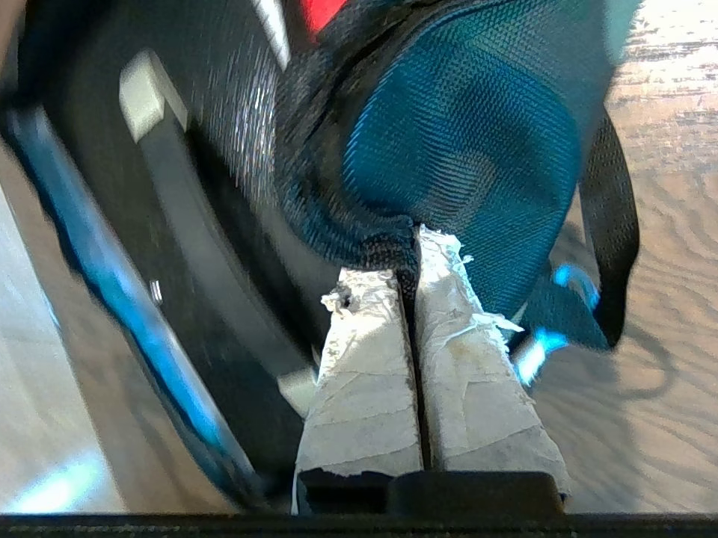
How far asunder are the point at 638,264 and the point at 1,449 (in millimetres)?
958

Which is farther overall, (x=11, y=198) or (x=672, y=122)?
(x=11, y=198)

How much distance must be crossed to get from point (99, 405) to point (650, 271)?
0.629 metres

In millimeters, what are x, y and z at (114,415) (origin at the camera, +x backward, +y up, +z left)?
(-611, -185, 310)

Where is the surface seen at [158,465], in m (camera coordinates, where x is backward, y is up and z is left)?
(-0.606, -0.247, 0.253)

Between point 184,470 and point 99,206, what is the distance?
444mm

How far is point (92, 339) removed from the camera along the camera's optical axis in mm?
575

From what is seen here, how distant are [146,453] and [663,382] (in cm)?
57.4

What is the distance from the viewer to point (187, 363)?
26.5 cm

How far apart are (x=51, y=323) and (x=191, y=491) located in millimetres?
272

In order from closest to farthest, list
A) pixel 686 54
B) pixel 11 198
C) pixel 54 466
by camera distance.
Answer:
pixel 686 54, pixel 11 198, pixel 54 466

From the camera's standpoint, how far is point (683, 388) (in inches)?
11.74

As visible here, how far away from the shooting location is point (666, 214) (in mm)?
272

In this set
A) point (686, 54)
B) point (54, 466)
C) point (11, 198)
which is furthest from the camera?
point (54, 466)

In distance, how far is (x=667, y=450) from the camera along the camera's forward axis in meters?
0.316

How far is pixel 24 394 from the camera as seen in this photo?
2.248 ft

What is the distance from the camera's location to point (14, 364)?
671mm

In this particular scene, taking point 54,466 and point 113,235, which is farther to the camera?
point 54,466

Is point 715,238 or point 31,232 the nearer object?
point 715,238

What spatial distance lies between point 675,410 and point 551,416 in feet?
0.251

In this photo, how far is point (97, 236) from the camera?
248 mm

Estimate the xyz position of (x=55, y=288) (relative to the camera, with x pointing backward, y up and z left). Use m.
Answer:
(-0.573, -0.024, 0.361)

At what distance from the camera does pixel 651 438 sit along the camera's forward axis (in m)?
0.318
